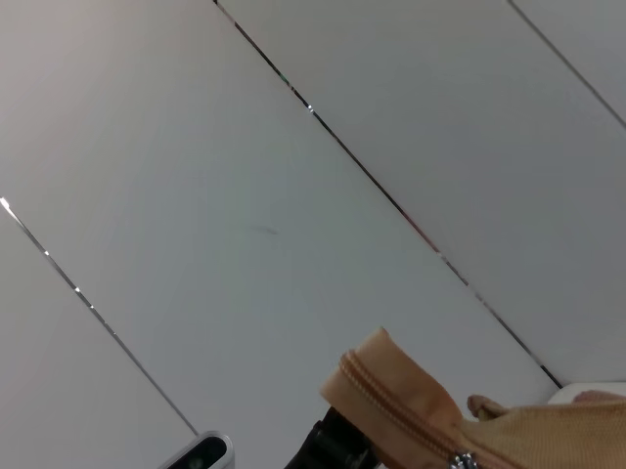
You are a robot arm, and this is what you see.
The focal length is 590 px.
- From the camera's viewpoint, is the point at column 475, row 82 closer in than the point at column 485, row 312?
(A) Yes (B) No
- A
- Is the point at column 607, row 51 set back farther from the camera than the point at column 26, row 404?
(A) No (B) Yes
- A
- How far is the point at column 31, row 391 from me, looking through this camera?
(A) 1.50 m (B) 0.72 m
- B
- Could you work out the distance between the point at column 161, row 330 and the point at column 31, row 391?
(A) 0.16 m (B) 0.27 m
- A
- Kindly provide the distance between the point at column 296, row 385 and the point at column 26, row 404.
(A) 0.16 m (B) 0.66 m (C) 1.33 m (D) 0.33 m
- D
- the depth at the point at column 296, row 385?
(A) 1.53 m (B) 1.09 m (C) 0.77 m (D) 2.16 m
- C
- Say the depth of the point at column 161, row 330.
(A) 0.76 m (B) 1.32 m (C) 0.43 m
- A
